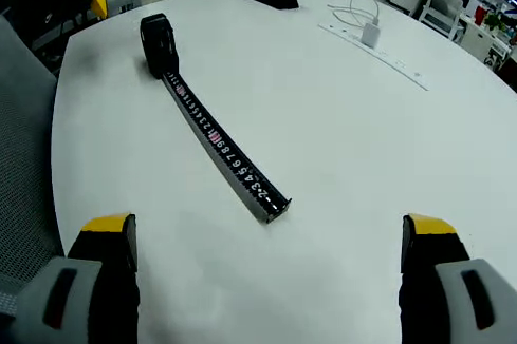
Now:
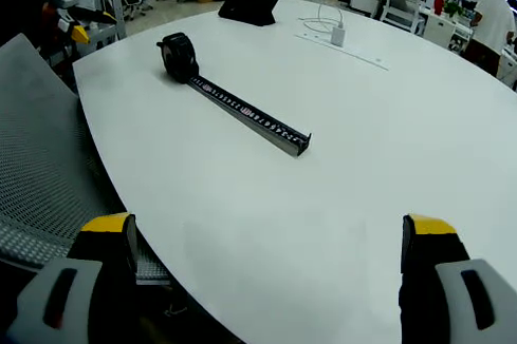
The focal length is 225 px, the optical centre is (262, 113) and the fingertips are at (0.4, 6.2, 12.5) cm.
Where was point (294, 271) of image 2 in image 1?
out of view
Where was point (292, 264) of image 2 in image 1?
out of view
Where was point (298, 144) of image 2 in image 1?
[271, 208]
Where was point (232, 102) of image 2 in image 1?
[201, 119]
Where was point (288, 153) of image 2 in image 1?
[255, 216]
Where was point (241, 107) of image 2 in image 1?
[211, 128]
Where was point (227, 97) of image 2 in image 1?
[198, 109]
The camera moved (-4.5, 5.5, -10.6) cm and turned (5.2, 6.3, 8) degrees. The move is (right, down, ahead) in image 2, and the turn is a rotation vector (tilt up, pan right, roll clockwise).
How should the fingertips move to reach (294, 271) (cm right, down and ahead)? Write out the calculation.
In image 1: out of view, so can't triangulate
Estimated depth ≈ 16.4 cm
Right of the camera ≈ 2.9 cm
Down from the camera ≈ 14.2 cm
Offset = (right, down, depth) - fingertips = (2.9, 14.2, 16.4) - (0.4, 6.2, 12.5) = (2.5, 8.0, 3.9) cm
Between the fingers? no
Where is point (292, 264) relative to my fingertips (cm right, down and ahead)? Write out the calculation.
In image 1: out of view, so can't triangulate
Estimated depth ≈ 17.0 cm
Right of the camera ≈ 2.7 cm
Down from the camera ≈ 13.7 cm
Offset = (right, down, depth) - fingertips = (2.7, 13.7, 17.0) - (0.4, 6.2, 12.5) = (2.3, 7.5, 4.5) cm
Between the fingers? no
